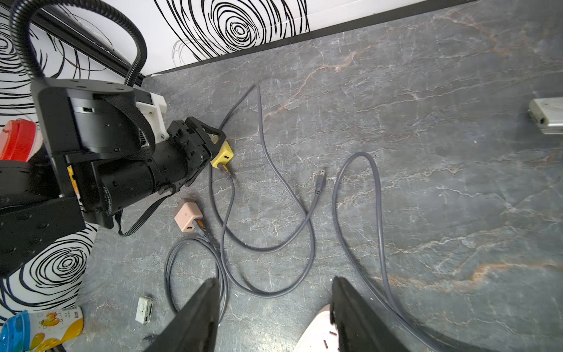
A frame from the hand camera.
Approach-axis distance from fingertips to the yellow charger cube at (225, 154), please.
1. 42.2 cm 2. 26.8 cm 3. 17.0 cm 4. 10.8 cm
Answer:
2
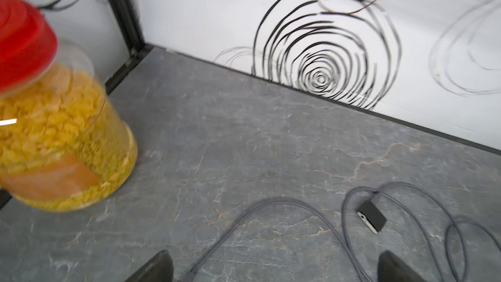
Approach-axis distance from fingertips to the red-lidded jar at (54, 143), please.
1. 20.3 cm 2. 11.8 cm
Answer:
2
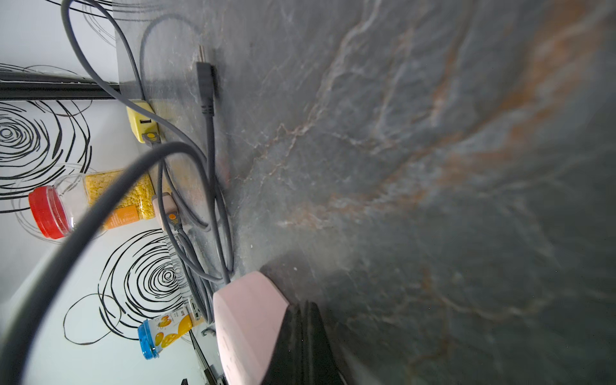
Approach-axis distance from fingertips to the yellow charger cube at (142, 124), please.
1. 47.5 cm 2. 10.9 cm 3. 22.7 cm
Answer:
3
